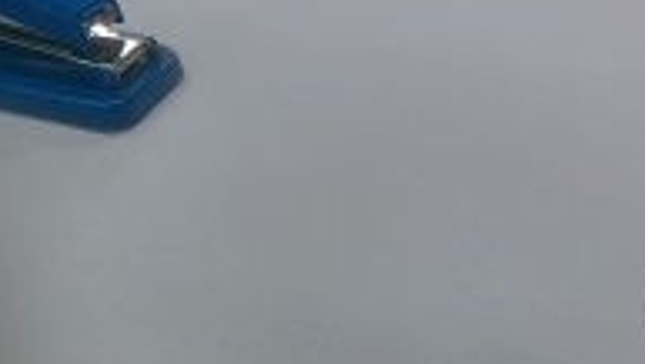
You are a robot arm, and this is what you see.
Operator: i need the depth for the surface at [299, 171]
Robot: 9.2in.
Operator: i need the depth for the surface at [88, 58]
Robot: 9.9in.
Operator: i need the depth for the surface at [95, 292]
Robot: 7.6in.
Operator: i need the depth for the surface at [372, 355]
Robot: 7.1in.
Operator: i need the depth for the surface at [309, 131]
Robot: 9.9in.
Operator: i need the depth for the surface at [75, 125]
Robot: 9.9in.
Operator: what is distance of the surface at [142, 318] to the camera
Robot: 7.3in.
